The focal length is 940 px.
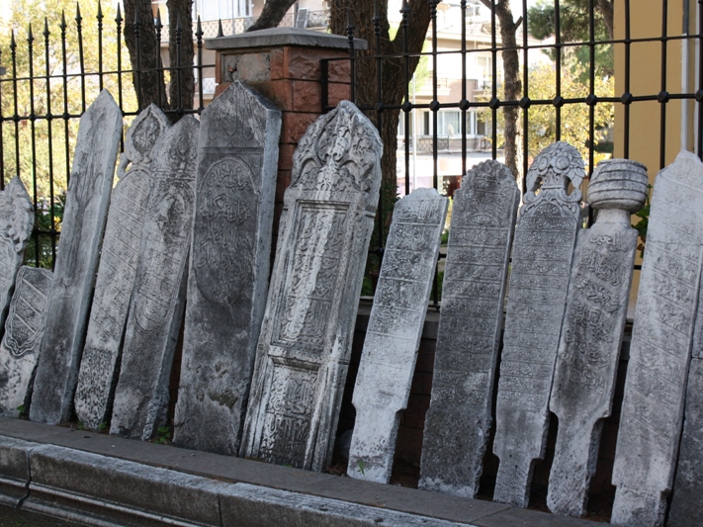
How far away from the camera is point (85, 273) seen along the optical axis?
17.9 ft

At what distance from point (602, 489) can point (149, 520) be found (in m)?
2.06

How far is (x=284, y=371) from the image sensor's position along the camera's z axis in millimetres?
4571

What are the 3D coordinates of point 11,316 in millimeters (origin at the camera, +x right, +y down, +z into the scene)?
(-2070, 325, 5717)

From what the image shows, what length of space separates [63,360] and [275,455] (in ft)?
5.32

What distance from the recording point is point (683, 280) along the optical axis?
3.62m

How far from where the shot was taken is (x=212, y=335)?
191 inches

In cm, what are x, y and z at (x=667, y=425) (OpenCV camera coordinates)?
(120, 62, 354)

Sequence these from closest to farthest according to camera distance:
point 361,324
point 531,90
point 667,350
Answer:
point 667,350 → point 361,324 → point 531,90

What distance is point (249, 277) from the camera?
188 inches

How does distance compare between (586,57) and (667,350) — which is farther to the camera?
(586,57)

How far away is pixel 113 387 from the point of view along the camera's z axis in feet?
17.2

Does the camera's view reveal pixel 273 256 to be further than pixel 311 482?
Yes

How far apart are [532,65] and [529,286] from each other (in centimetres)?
3638

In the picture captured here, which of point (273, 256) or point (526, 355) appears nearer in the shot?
point (526, 355)

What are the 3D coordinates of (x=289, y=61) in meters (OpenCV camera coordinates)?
(-0.33, -1.07, 4.95)

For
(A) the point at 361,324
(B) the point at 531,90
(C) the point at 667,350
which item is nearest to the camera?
(C) the point at 667,350

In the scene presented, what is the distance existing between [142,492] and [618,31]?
5744 millimetres

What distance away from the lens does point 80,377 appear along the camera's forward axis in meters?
5.35

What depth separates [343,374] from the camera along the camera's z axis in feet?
14.5

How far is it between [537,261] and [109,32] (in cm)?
2748

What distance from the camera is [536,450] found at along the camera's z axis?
3831 millimetres

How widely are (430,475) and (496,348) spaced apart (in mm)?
624
